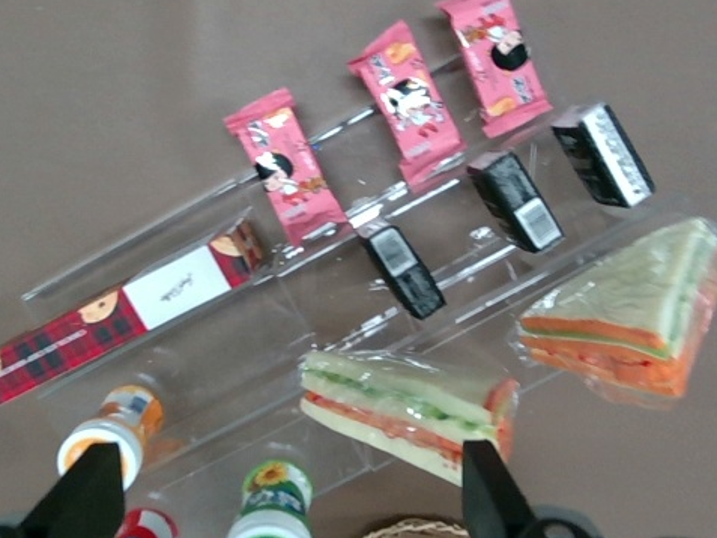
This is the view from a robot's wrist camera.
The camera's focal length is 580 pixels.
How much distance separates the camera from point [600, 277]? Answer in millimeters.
Approximately 381 millimeters.

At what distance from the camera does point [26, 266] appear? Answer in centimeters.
Approximately 54 centimeters.

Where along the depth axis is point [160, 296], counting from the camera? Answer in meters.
Approximately 0.44 meters.

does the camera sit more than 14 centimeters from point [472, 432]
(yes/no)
Yes.

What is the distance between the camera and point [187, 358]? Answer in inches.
Approximately 22 inches.

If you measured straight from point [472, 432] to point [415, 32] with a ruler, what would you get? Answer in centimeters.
Approximately 36 centimeters.

